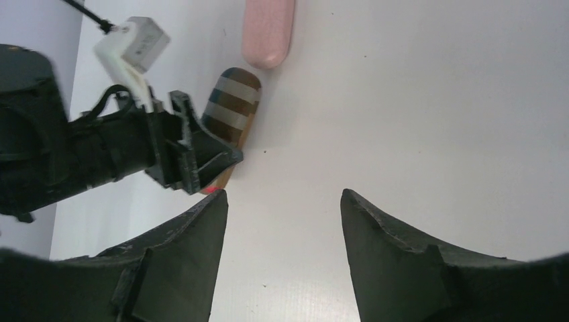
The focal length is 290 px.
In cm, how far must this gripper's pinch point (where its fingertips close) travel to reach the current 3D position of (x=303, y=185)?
19.1

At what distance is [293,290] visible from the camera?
328mm

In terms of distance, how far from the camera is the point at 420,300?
6.3cm

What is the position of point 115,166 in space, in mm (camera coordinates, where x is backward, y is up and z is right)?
(-245, -5, -147)

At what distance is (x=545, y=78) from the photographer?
0.236 metres

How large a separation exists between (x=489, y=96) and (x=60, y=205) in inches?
31.68

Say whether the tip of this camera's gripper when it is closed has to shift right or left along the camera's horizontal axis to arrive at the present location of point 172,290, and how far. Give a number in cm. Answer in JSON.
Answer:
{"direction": "left", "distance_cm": 2.9}

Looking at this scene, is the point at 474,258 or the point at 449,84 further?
the point at 449,84

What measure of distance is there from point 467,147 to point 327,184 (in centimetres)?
13.9

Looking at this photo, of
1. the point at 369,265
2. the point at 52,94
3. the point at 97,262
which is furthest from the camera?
the point at 52,94

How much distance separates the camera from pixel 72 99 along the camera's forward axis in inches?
26.80

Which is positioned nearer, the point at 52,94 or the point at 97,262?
the point at 97,262

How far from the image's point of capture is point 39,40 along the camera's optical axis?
26.90 inches

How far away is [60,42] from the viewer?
71.8cm

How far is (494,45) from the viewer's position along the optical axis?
0.844 feet

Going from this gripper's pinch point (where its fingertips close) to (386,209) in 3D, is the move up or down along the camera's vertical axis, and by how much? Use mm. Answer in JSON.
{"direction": "down", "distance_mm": 31}

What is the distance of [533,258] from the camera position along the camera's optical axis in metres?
0.226

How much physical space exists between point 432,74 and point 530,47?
0.250 ft

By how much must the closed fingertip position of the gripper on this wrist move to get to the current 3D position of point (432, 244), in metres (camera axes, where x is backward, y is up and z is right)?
(0.070, -0.006, 0.042)

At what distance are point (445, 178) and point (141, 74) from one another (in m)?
0.285

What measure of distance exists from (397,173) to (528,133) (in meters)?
0.109

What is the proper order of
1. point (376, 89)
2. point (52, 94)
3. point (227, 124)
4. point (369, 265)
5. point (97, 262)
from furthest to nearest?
point (227, 124)
point (376, 89)
point (52, 94)
point (369, 265)
point (97, 262)

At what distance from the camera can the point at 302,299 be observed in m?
0.321

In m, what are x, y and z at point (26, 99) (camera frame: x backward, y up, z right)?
(-0.171, 0.037, -0.156)

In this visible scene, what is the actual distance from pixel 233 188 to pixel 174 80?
23.0 centimetres

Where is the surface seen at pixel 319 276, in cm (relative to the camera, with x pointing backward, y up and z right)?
(-31.5, -12.5, 3.5)

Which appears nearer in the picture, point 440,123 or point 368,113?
point 440,123
